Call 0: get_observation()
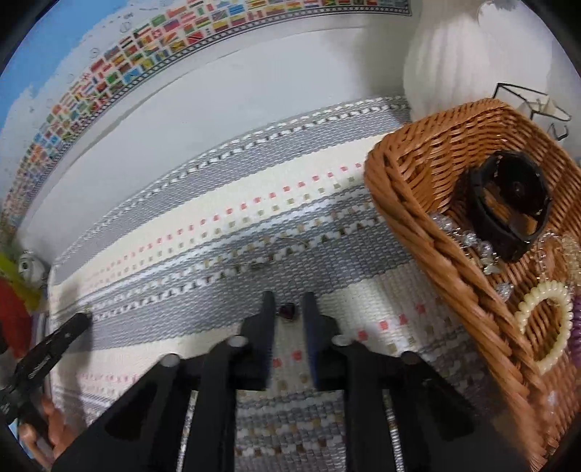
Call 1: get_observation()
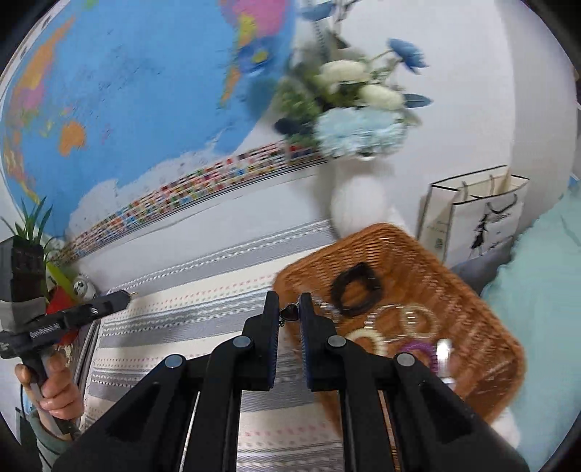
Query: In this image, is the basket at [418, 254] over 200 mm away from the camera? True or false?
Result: true
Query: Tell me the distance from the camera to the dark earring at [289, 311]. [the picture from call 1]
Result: 128 mm
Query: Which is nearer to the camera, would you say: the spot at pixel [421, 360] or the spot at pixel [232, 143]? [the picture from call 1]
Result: the spot at pixel [421, 360]
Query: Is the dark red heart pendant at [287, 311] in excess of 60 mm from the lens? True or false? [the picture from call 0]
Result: true
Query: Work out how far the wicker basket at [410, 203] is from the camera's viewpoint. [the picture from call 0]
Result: 70 mm
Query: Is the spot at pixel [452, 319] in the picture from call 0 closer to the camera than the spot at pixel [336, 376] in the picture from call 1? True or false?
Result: false
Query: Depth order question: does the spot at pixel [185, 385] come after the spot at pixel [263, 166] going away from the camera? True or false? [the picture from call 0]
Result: false
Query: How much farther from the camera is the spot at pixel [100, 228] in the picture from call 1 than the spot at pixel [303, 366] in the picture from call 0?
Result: 259 mm
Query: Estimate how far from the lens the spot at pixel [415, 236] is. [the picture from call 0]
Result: 65 mm
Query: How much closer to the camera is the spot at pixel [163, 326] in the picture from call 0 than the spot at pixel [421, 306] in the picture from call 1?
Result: 85 mm
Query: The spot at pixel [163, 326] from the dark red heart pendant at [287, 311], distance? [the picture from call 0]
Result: 102 mm
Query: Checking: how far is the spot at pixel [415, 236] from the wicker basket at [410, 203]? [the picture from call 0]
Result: 13 mm
